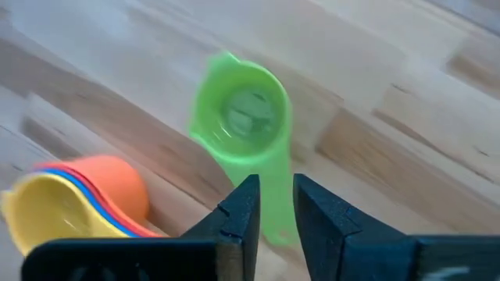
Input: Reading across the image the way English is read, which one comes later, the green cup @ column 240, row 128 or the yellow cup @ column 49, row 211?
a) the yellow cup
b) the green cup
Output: b
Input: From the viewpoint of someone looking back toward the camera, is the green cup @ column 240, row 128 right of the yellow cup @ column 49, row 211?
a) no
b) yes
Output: a
